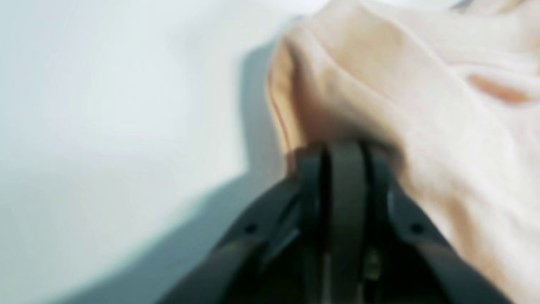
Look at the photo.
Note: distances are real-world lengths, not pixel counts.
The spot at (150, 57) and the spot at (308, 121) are 4.9 cm apart.
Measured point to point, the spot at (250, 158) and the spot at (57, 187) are 5.0 cm apart.
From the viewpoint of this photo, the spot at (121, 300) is 10.5 cm away.
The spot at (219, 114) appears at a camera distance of 12.2 cm.
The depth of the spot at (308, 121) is 11.7 cm.
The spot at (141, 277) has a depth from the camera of 10.7 cm.
